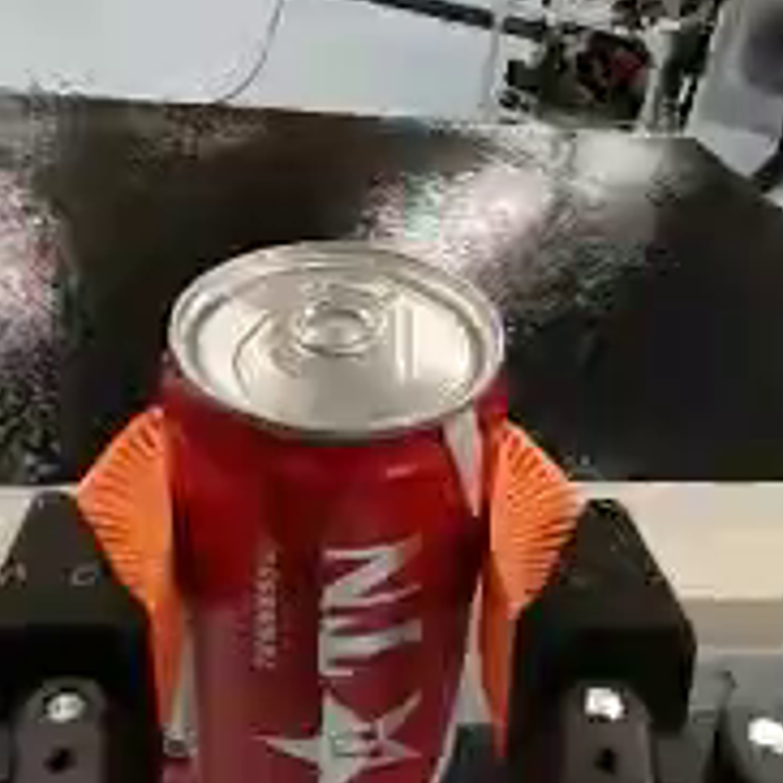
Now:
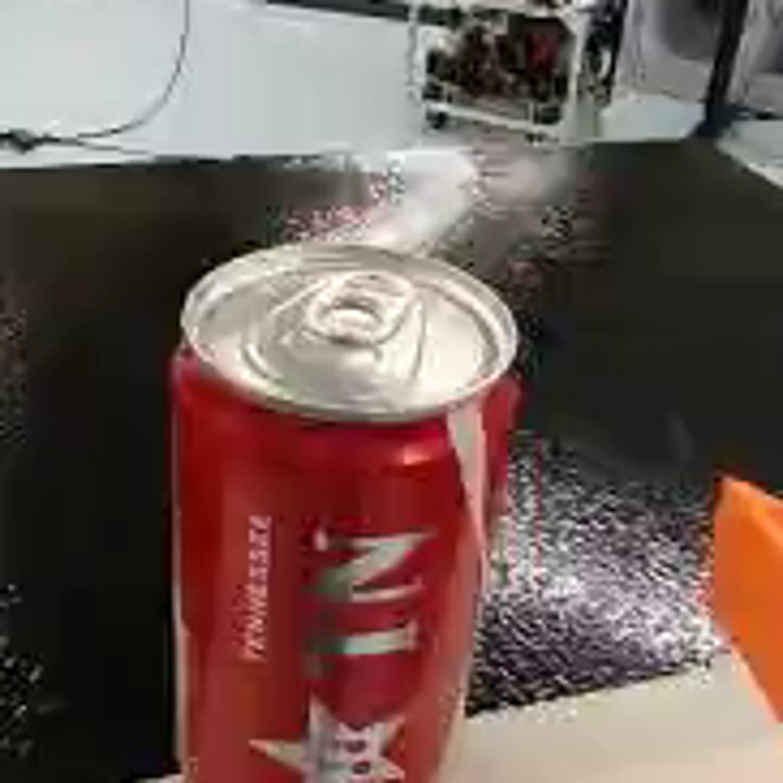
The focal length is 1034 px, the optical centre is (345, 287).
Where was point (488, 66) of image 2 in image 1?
[566, 81]
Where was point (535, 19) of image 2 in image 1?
[617, 39]
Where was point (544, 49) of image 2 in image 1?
[623, 70]
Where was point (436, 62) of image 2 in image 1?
[516, 72]
